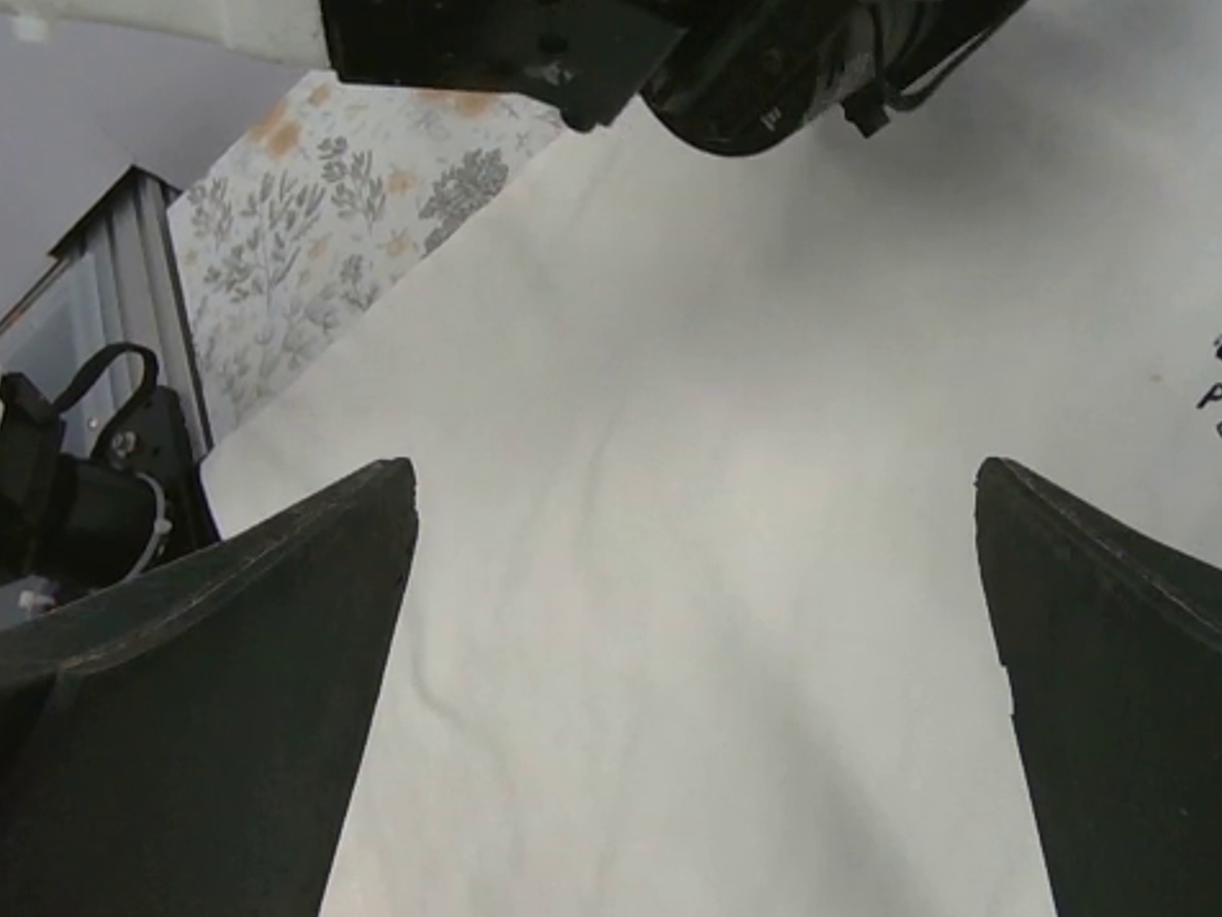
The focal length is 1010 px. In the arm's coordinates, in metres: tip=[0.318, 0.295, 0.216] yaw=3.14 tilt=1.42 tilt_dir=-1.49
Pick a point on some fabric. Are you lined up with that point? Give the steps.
Fabric: at (697, 396)
Where the gripper would land if it went straight down: (1012, 710)
Gap right in the image ≈ -0.106 m
Gap up in the image ≈ 0.130 m
Image right, in the arm's axes = (cos(yaw), sin(yaw)) = (cos(3.14), sin(3.14)) = (-1.000, 0.002)
Image up, in the arm's axes = (-sin(yaw), cos(yaw)) = (-0.002, -1.000)
Move = gap right * image right + gap up * image up = -0.106 * (-1.000, 0.002) + 0.130 * (-0.002, -1.000) = (0.106, -0.130) m
New position = tip + move = (0.318, 0.295) + (0.106, -0.130) = (0.424, 0.165) m
Length of the move = sqrt(0.106^2 + (-0.130)^2) = 0.168 m
Lined up (within 0.02 m)? 0.168 >= 0.02, so no
